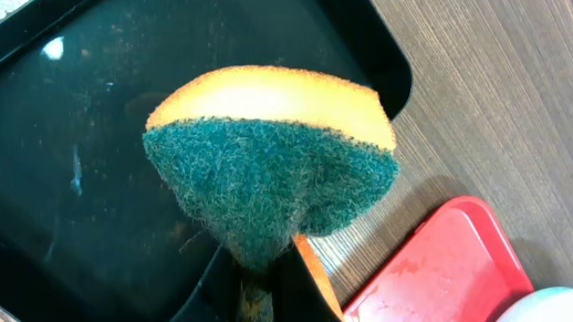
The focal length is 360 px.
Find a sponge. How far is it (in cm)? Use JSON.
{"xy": [270, 143], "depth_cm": 7.1}
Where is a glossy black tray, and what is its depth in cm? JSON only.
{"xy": [43, 211], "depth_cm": 20.9}
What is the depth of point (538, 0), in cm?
36.0
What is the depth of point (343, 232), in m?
0.289
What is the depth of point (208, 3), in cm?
23.7
